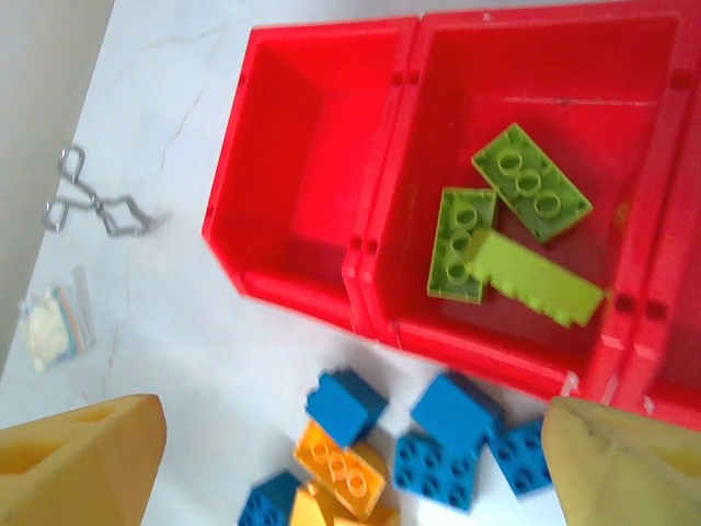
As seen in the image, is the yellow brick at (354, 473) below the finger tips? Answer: yes
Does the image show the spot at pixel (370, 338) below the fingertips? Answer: no
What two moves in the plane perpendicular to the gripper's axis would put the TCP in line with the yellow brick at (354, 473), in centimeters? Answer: right by 0.1 cm, down by 17.2 cm
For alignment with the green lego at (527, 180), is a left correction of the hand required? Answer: no
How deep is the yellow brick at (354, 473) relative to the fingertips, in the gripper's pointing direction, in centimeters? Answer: approximately 11.6 cm
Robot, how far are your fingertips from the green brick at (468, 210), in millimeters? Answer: approximately 186 mm
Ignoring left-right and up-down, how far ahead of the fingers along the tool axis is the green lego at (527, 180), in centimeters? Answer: approximately 16.9 cm
